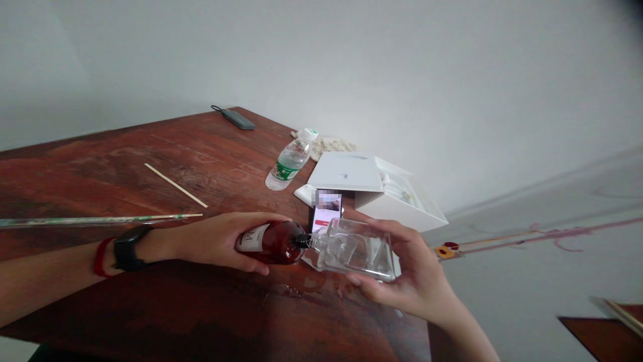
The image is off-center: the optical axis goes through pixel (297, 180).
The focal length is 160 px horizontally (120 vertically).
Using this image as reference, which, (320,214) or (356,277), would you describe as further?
(320,214)

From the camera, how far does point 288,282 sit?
10.69 inches

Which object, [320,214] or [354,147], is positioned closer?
[320,214]

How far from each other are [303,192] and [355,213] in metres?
0.192

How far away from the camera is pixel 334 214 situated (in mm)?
391

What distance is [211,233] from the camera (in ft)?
0.647

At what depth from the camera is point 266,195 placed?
405 millimetres

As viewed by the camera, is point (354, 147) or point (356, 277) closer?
point (356, 277)

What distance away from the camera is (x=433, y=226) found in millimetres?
450

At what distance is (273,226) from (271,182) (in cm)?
22.1

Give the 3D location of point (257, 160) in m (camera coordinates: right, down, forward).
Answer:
(-0.130, -0.085, 0.510)

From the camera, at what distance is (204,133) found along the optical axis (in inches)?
20.24

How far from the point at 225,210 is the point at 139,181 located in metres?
0.175

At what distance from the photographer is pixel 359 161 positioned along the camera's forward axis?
571 millimetres

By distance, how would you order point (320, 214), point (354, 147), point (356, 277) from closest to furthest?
point (356, 277) < point (320, 214) < point (354, 147)

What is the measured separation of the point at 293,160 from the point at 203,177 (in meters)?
0.221

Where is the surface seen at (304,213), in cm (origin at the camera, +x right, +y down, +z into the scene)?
(2.0, 11.2, 40.7)

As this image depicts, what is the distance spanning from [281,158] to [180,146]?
0.973 feet

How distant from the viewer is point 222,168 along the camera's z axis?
42.3cm

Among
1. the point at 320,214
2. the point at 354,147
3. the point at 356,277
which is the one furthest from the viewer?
the point at 354,147

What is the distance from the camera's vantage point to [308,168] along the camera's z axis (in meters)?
0.594

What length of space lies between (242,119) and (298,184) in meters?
0.439

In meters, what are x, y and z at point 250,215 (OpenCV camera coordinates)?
(-0.066, 0.066, 0.223)
